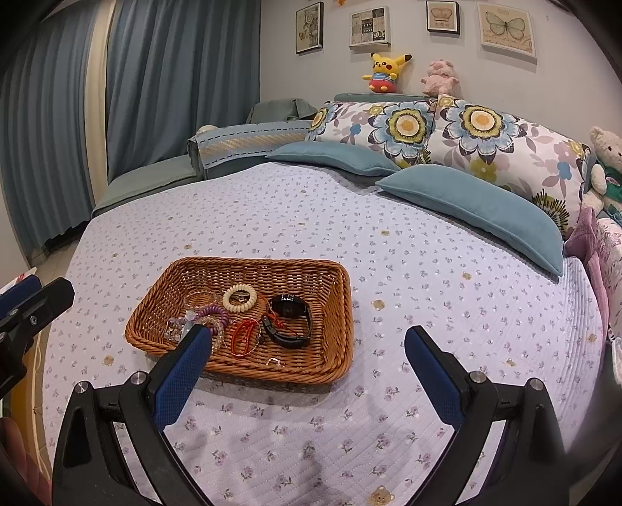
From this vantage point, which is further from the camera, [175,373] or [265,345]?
[265,345]

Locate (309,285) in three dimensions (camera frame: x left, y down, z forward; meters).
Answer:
(0.001, 0.040, 0.362)

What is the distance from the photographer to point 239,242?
0.523 meters

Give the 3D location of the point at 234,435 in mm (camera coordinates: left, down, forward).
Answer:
(80, 188, 195)

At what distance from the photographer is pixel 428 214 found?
61.9cm

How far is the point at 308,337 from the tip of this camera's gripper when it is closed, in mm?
162

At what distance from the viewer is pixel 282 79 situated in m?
1.680

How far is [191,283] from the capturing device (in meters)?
0.376

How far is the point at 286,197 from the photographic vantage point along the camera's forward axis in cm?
75.7

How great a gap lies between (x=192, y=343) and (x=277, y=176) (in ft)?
2.935

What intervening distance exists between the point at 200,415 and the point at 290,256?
1.105ft

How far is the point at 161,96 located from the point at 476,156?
7.853ft

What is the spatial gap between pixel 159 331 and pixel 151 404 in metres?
0.294

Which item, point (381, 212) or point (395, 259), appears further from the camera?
point (381, 212)

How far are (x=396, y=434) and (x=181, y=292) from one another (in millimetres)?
371

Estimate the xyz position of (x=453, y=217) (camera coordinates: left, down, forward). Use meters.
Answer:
(-0.421, -0.122, 0.600)

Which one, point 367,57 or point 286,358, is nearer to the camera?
point 286,358

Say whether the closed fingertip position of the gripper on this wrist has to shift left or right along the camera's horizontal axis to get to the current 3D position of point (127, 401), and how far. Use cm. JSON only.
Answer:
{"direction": "left", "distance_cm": 5.9}

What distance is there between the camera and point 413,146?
82.1 cm

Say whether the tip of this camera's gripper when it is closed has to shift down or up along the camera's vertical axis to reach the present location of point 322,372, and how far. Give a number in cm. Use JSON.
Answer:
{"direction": "down", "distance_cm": 7.0}

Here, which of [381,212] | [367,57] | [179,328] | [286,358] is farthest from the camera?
[367,57]

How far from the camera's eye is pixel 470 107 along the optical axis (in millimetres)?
610

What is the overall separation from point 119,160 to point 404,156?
85.57 inches

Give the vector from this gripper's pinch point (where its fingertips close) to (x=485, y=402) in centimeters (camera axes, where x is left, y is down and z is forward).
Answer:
(-5.3, 0.8, -8.1)

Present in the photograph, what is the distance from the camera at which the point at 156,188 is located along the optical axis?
3.617 ft

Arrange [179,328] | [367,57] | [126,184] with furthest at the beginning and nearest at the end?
[126,184] > [367,57] > [179,328]

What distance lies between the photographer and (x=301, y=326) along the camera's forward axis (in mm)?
316
